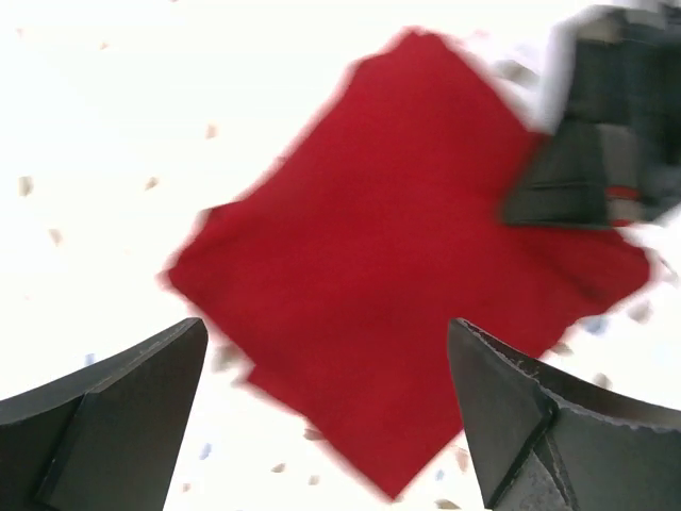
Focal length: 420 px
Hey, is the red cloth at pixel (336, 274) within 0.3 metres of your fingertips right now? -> Yes
